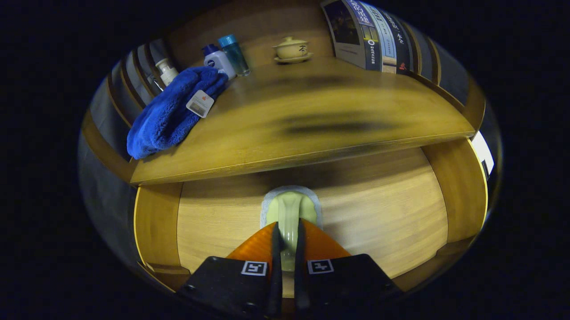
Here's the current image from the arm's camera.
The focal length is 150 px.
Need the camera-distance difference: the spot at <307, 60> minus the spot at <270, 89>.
Just about 8.0 centimetres.
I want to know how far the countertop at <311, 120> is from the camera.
It's roughly 12.2 centimetres from the lens.
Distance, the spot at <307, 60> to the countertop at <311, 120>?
About 28.2 centimetres, straight-line.
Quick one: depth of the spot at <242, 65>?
Around 24.7 centimetres.
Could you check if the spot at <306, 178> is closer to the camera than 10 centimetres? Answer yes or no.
No.
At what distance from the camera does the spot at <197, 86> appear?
I'd estimate 15.2 centimetres.
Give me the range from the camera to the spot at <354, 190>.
It's about 18.6 centimetres away.
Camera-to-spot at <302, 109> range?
The depth is 13.5 centimetres.
